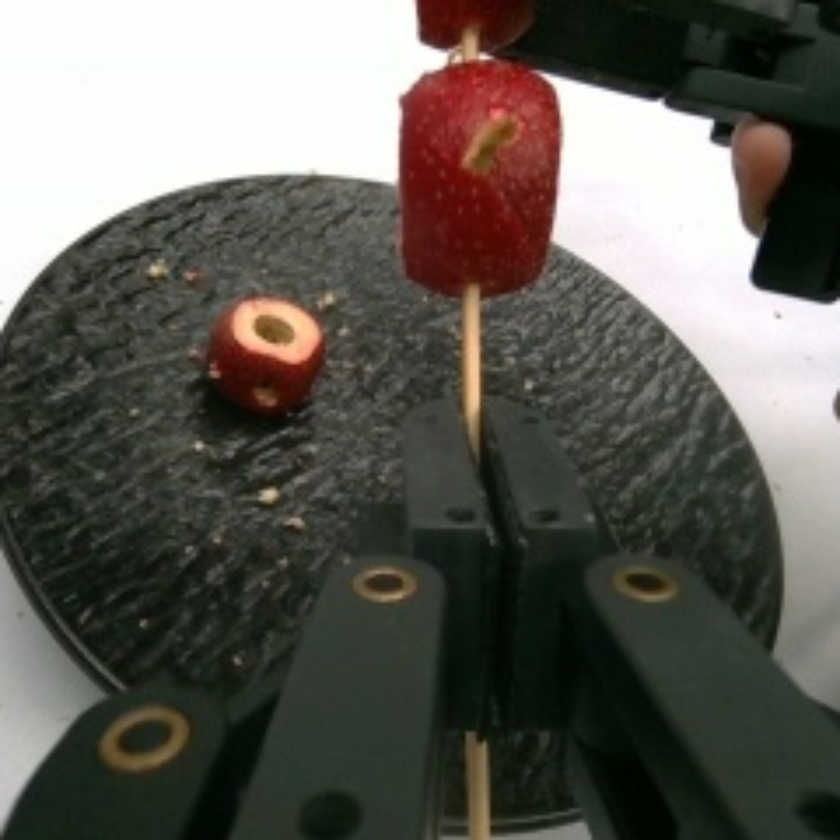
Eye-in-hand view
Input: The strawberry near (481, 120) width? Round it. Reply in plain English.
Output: 0.02 meters wide.
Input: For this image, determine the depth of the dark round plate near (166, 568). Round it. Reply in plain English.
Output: 0.16 meters from the camera.
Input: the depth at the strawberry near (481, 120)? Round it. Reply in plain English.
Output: 0.08 meters.
